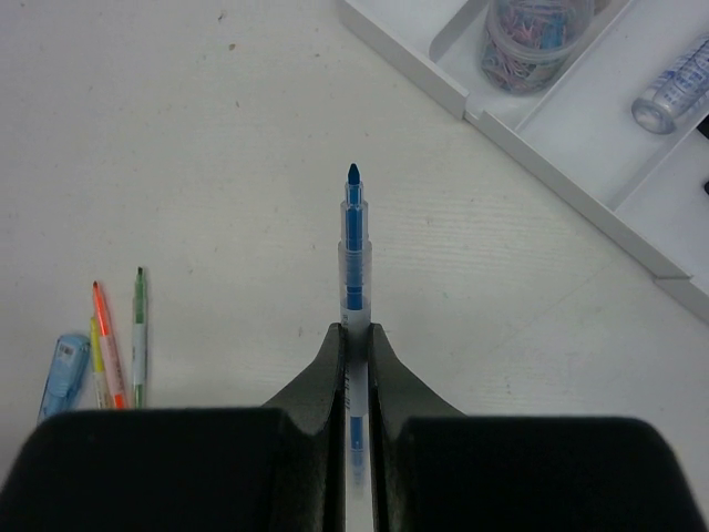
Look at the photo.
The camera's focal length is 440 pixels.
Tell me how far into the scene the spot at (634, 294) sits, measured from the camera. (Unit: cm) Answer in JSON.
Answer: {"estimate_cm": 29.6}
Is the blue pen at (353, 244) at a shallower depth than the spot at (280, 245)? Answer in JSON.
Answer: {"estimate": true}
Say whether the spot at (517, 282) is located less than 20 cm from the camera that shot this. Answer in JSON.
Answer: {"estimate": false}
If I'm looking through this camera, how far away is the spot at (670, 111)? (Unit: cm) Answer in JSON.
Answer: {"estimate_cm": 27.0}
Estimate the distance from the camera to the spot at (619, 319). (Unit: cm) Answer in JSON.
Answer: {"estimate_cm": 29.7}
